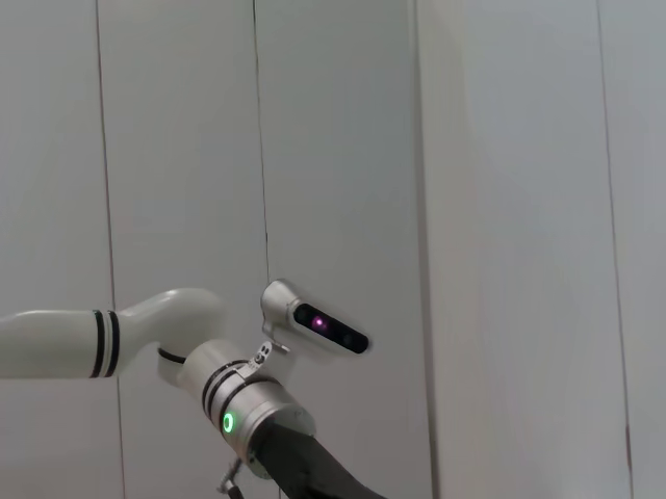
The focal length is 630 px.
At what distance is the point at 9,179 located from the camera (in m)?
1.22

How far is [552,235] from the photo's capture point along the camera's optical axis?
77.3 cm

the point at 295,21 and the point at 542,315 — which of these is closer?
the point at 542,315

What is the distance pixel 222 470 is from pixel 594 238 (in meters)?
0.93

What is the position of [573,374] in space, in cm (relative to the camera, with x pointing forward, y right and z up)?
(74.9, 27.6, -14.6)

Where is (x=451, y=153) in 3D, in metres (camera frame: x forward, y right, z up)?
(1.105, 0.195, 0.172)

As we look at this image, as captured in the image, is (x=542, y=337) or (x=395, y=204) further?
(x=395, y=204)

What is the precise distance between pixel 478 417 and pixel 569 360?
357 mm

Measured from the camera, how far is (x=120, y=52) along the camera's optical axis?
123.8cm

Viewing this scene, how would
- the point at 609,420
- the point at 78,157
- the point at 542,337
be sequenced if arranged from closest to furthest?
the point at 609,420 < the point at 542,337 < the point at 78,157

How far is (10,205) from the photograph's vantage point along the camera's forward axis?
4.021ft

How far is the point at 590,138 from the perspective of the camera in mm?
674

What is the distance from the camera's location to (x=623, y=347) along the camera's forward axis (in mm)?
650

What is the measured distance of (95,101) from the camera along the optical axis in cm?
123.6

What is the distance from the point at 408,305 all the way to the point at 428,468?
0.35m

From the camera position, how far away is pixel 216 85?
4.161ft

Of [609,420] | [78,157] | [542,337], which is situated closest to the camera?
[609,420]

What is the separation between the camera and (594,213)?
68.0 cm

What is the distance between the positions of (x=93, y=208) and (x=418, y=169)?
656 millimetres

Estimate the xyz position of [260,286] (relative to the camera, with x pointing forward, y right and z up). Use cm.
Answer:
(128.9, -16.2, -7.1)

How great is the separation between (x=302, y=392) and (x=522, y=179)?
2.256 ft

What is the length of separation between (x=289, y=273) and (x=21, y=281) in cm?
51.9

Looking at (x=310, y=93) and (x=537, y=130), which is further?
(x=310, y=93)
